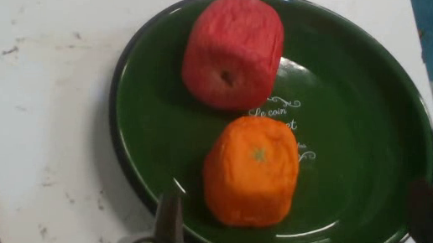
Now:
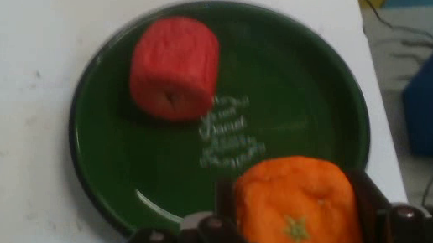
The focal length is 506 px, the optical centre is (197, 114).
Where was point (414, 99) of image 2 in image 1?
hidden
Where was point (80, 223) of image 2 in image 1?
[103, 201]
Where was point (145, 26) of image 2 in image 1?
[204, 5]
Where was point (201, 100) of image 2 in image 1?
[262, 87]
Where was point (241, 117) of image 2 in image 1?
[292, 120]
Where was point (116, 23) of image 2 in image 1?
[168, 2]
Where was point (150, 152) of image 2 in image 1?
[190, 139]
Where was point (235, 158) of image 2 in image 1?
hidden
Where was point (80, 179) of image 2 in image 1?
[116, 147]
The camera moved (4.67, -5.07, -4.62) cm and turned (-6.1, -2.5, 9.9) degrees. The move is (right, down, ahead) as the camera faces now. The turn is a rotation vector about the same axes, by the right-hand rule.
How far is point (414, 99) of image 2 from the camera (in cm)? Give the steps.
Match in image 1: hidden, so can't triangulate
Depth by eye ≈ 105.6 cm
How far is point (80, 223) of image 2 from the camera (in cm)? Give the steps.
Match in image 1: (103, 201)
Lens distortion: small
Corrected for the turn = (103, 201) rotated by (6.1, 2.5, -9.9) degrees = (138, 159)
Disparity in y = 159 − 223 = -64 px
Pixels from centre = 159 − 114 = 45 px
Depth = (focal length × move down − pixels from centre × move ahead) ÷ disparity = (506 × (-5.07) − 45 × (-4.62)) ÷ (-64) = (-2565.42 − (-207.9)) ÷ (-64) = -2357.52 ÷ (-64) = 36.8 cm
